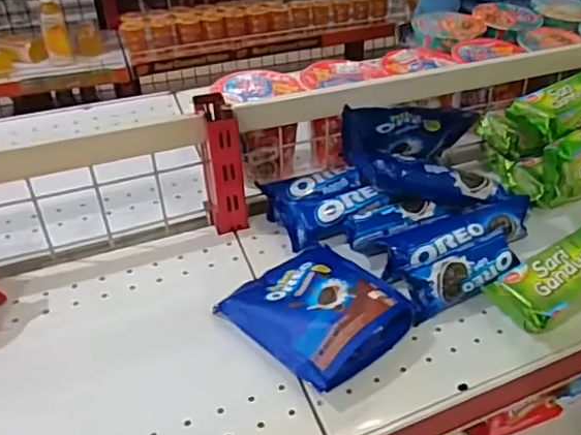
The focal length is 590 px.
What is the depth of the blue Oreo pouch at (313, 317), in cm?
52.8
